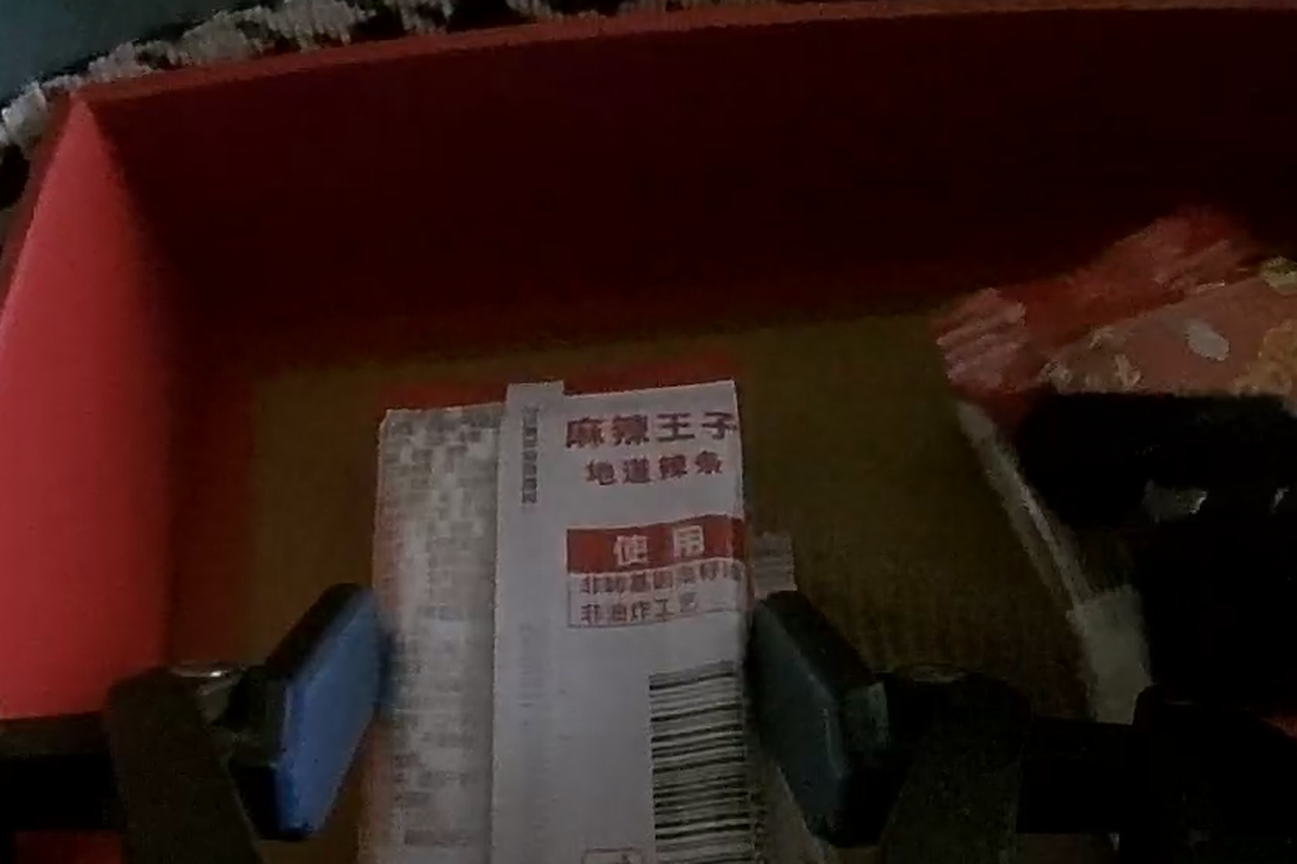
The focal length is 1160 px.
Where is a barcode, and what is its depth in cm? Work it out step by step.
Location: (697, 707)
Edge pixels: (651, 779), (750, 772)
Span in pixels = sqrt((750 - 651)**2 + (779 - 772)**2) = 99 px
True span ~ 1.3 cm
Depth = focal length * true span / span in pixels = 1160 * 1.3 / 99 = 15.2 cm
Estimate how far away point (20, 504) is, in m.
0.146
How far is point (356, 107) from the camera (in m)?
0.184
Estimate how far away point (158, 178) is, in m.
0.189
